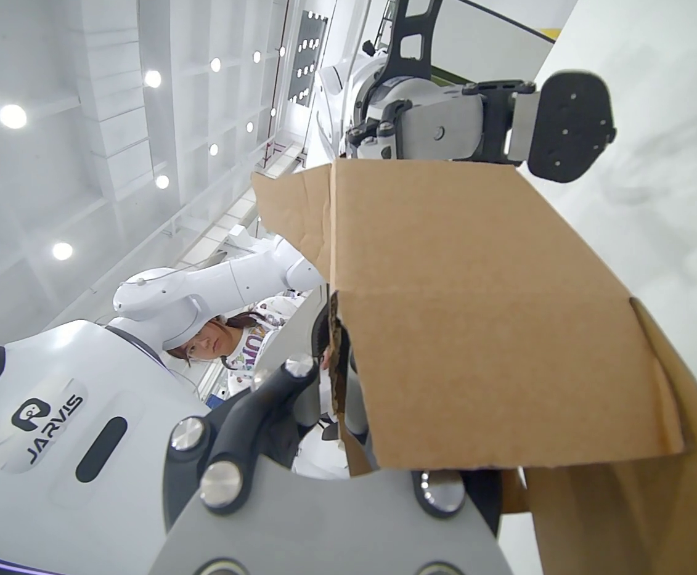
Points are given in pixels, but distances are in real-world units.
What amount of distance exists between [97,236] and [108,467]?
5106 mm

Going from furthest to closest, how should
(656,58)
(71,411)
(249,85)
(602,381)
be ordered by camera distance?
(249,85) → (71,411) → (656,58) → (602,381)

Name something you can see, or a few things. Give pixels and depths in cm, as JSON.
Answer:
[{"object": "white gridded ceiling", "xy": [114, 31], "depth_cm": 317.6}]

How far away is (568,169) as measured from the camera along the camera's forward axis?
0.162 metres

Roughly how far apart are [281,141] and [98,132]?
3533 millimetres

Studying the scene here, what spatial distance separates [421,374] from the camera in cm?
6.3

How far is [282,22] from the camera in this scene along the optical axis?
16.898ft

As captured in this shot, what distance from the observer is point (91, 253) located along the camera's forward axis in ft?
13.210

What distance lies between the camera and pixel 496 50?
1.000m

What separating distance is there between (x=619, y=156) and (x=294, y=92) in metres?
6.834

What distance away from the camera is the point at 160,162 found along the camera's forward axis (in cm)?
454.3

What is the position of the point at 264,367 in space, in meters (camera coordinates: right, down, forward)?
(-0.025, 0.023, 0.088)

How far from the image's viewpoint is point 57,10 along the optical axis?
2.605 meters

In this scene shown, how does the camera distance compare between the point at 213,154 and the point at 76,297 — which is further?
the point at 213,154

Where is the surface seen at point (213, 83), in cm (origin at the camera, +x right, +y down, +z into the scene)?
(-223.0, -337.9, 456.9)

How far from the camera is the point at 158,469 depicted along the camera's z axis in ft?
1.087

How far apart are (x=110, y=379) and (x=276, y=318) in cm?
69.6

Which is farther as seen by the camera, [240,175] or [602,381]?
[240,175]
